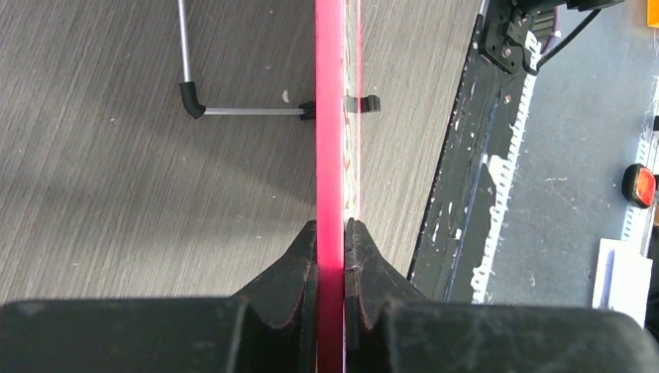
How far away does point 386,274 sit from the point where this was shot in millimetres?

94

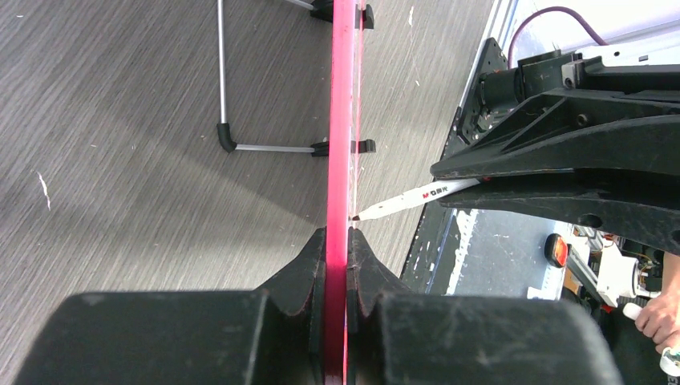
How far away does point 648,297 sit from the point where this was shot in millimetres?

952

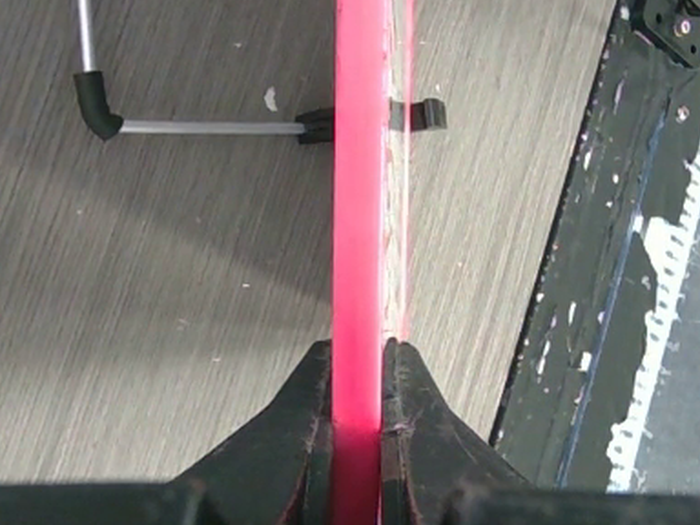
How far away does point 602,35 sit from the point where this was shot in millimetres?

471

